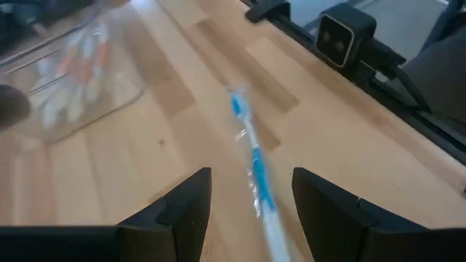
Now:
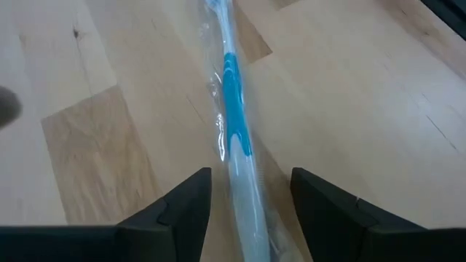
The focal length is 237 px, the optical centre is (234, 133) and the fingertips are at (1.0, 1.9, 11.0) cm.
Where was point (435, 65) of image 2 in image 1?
[388, 143]
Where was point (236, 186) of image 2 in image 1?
[269, 234]
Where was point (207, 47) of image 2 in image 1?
[242, 148]
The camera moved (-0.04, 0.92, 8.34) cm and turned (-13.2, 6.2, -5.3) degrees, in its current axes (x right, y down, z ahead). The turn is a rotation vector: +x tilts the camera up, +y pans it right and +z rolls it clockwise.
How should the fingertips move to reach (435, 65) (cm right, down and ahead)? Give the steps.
Match in image 1: (388, 143)
Lens distortion: small
With the camera's turn undone = (388, 143) rotated by (13.2, -6.2, 5.3) degrees = (356, 101)
Parallax in x = 356 − 435 = -79 px
Pixels from centre = 356 − 234 = 122 px
Depth = (focal length × move right − pixels from centre × move ahead) ÷ parallax = (237 × (-0.04) − 122 × 8.34) ÷ (-79) = (-9.48 − 1017.48) ÷ (-79) = -1026.96 ÷ (-79) = 13.0 cm
Right of the camera ≈ 11.2 cm
Down from the camera ≈ -3.8 cm
Offset = (right, down, depth) − fingertips = (11.2, -3.8, 13.0) − (1.0, 1.9, 11.0) = (10.2, -5.7, 2.0) cm
Between the fingers? no
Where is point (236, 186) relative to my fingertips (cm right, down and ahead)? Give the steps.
Match in image 1: (269, 234)
Lens distortion: small
With the camera's turn undone = (269, 234) rotated by (13.2, -6.2, 5.3) degrees = (235, 175)
Parallax in y = 175 − 186 = -11 px
Pixels from centre = 175 − 133 = 42 px
Depth = (focal length × move down − pixels from centre × move ahead) ÷ parallax = (237 × 0.92 − 42 × 8.34) ÷ (-11) = (218.04 − 350.28) ÷ (-11) = -132.24 ÷ (-11) = 12.0 cm
Right of the camera = (x − centre x) × depth ÷ focal length = (236 − 234) × 12.0 ÷ 237 = 0.1 cm
Down from the camera = (y − centre y) × depth ÷ focal length = (186 − 133) × 12.0 ÷ 237 = 2.7 cm
Offset = (right, down, depth) − fingertips = (0.1, 2.7, 12.0) − (1.0, 1.9, 11.0) = (-0.9, 0.8, 1.0) cm
Between the fingers? maybe
